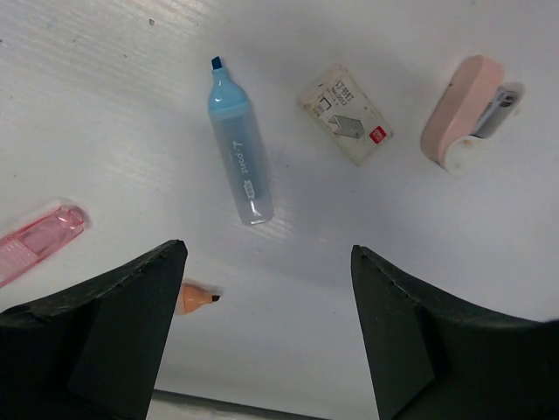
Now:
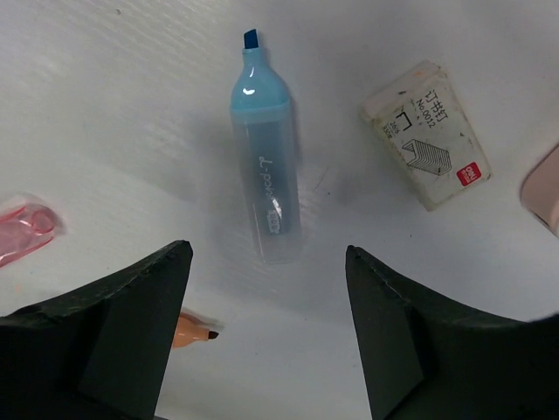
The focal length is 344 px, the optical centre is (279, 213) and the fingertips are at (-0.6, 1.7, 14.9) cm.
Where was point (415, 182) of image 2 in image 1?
[342, 145]
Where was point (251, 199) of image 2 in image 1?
[230, 174]
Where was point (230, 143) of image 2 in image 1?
[211, 136]
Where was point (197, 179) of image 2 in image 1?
[190, 166]
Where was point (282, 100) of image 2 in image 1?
[243, 100]
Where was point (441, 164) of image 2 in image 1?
[357, 130]
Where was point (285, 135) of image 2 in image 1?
[248, 124]
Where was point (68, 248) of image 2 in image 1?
[94, 238]
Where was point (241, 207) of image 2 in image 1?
[224, 184]
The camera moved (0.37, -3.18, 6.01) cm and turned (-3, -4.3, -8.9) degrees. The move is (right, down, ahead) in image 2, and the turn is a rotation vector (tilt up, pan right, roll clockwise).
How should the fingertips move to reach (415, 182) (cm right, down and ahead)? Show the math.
Match in image 1: (342, 145)
Lens distortion: small
Without the rotation = (342, 145) rotated by (3, 4.3, 8.9) degrees = (381, 138)
Parallax in y = 138 - 182 = -44 px
Pixels from centre = 138 - 213 = -75 px
Depth = (focal length · move down - pixels from centre · move ahead) / parallax = (344 · (-3.18) - (-75) · 6.01) / (-44) = (-1093.92 - (-450.75)) / (-44) = -643.17 / (-44) = 14.6 cm
Right of the camera = (x - centre x) · depth / focal length = (415 - 279) · 14.6 / 344 = 5.8 cm
Down from the camera = (y - centre y) · depth / focal length = (182 - 213) · 14.6 / 344 = -1.3 cm
From the fingertips = (right, down, depth) - fingertips = (5.8, -1.3, 14.6) - (-0.6, 1.7, 14.9) = (6.4, -3.0, -0.3) cm
Between the fingers? no
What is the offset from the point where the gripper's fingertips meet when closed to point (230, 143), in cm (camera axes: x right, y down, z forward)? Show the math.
Match in image 1: (211, 136)
Lens distortion: small
Without the rotation = (211, 136) rotated by (3, 4.3, 8.9) degrees = (251, 110)
Parallax in y = 110 - 143 = -33 px
Pixels from centre = 110 - 213 = -103 px
Depth = (focal length · move down - pixels from centre · move ahead) / parallax = (344 · (-3.18) - (-103) · 6.01) / (-33) = (-1093.92 - (-619.03)) / (-33) = -474.89 / (-33) = 14.4 cm
Right of the camera = (x - centre x) · depth / focal length = (230 - 279) · 14.4 / 344 = -2.1 cm
Down from the camera = (y - centre y) · depth / focal length = (143 - 213) · 14.4 / 344 = -2.9 cm
From the fingertips = (right, down, depth) - fingertips = (-2.1, -2.9, 14.4) - (-0.6, 1.7, 14.9) = (-1.5, -4.6, -0.5) cm
Between the fingers? no
